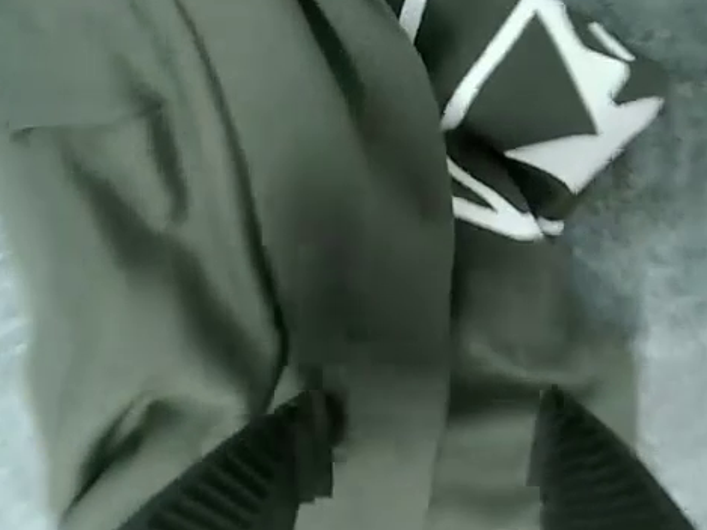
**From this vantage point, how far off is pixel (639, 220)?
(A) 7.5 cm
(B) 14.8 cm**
(B)

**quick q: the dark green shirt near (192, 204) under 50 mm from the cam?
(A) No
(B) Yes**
(A)

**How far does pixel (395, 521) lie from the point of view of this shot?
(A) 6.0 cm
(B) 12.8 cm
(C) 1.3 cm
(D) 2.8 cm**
(B)

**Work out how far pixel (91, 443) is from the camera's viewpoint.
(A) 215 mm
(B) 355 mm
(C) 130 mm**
(C)

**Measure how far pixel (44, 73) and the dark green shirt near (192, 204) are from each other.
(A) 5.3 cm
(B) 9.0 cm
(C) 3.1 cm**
(C)

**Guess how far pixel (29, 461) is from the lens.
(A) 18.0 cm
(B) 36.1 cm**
(A)

